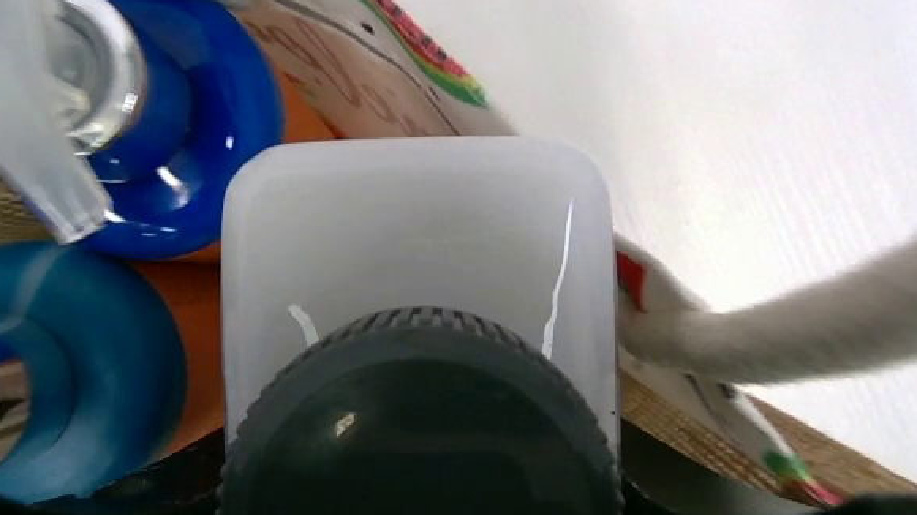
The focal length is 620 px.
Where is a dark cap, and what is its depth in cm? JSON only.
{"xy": [419, 485], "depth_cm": 6.6}
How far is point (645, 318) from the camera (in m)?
0.111
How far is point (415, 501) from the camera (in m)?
0.066
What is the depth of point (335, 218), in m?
0.086
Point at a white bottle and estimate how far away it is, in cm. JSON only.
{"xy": [416, 229], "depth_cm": 8.5}
